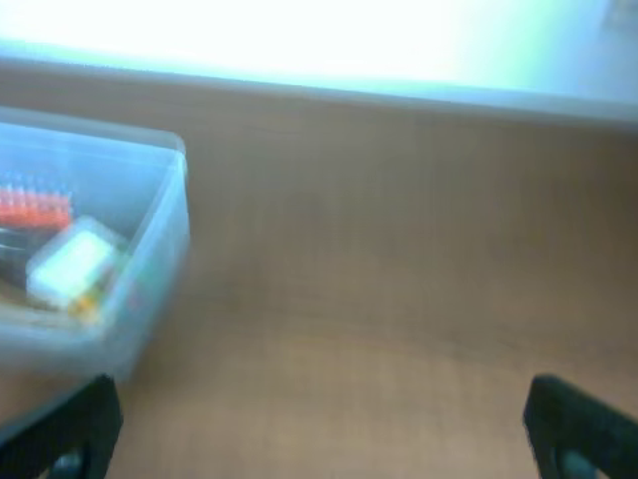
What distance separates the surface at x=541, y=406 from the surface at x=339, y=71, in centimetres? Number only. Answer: 61.5
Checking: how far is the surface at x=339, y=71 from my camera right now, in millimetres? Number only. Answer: 635
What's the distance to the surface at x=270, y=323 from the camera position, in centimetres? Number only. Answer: 38.6
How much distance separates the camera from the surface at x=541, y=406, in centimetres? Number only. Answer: 8.9
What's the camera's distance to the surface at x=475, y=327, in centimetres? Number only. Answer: 40.0
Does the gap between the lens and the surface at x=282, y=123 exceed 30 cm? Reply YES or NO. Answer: YES
